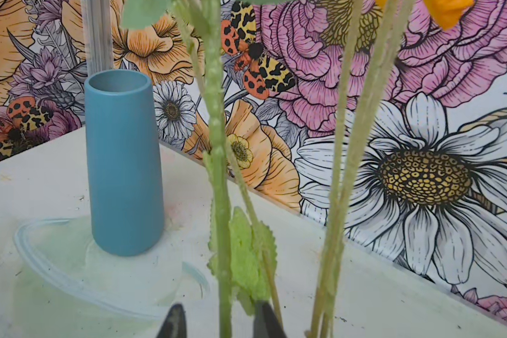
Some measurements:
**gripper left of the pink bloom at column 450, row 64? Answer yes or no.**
yes

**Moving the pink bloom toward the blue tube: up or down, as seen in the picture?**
down

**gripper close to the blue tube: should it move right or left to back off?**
right

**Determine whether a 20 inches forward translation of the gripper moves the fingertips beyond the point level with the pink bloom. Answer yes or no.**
yes

